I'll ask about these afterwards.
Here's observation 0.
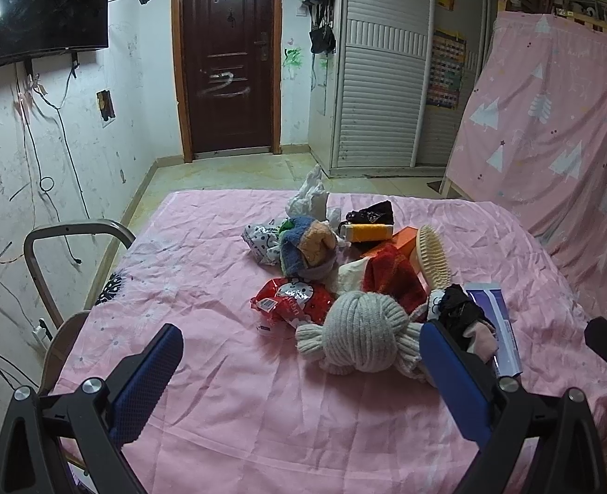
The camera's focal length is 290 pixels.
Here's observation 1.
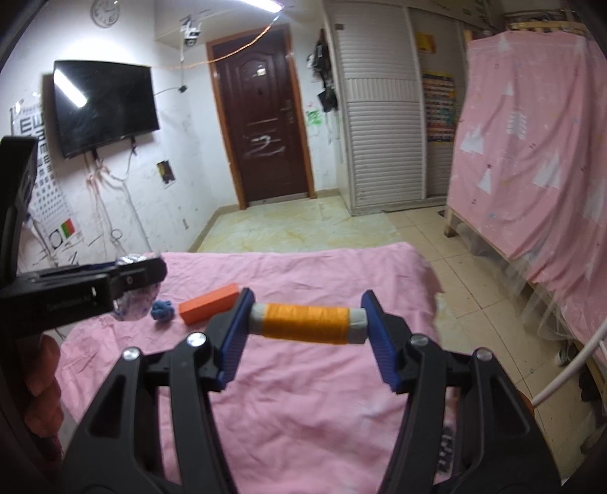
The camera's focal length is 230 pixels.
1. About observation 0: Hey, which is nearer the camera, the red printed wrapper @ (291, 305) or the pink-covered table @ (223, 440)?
pink-covered table
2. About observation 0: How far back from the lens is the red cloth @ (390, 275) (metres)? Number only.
0.221
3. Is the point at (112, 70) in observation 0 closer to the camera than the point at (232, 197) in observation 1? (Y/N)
Y
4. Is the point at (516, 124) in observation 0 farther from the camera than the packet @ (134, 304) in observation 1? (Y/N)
Y
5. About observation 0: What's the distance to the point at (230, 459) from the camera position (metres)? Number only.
0.141
